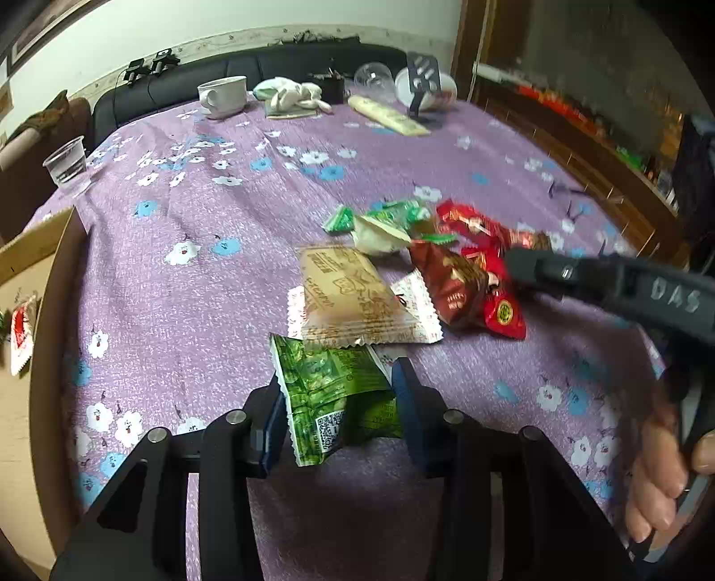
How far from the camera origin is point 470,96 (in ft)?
3.650

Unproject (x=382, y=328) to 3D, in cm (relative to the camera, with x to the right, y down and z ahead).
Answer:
(1.6, 1.5, 11.1)

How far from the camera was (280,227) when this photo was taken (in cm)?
18.9

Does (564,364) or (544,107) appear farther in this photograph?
(544,107)

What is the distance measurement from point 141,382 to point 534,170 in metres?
0.480

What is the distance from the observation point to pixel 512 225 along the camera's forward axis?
21.6cm

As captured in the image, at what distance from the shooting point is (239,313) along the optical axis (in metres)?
0.146

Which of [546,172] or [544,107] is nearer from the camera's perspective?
[546,172]

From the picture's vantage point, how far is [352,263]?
144 millimetres

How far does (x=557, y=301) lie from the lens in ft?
0.544

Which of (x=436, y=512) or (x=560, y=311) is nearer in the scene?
(x=436, y=512)

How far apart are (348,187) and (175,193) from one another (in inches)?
6.47

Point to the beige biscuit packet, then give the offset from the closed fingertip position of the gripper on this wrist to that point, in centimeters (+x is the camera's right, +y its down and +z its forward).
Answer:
(351, 297), offset (0.3, -3.3, -1.6)

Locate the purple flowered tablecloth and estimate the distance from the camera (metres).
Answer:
(188, 277), 0.158 metres

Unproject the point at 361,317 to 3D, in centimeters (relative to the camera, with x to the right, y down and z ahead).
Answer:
(0.7, 1.0, 10.8)

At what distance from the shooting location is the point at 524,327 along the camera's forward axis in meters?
0.143

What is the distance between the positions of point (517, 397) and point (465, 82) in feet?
5.646

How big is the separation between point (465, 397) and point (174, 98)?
61.27 inches

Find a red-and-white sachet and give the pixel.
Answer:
[21, 331]

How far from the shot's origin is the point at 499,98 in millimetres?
883
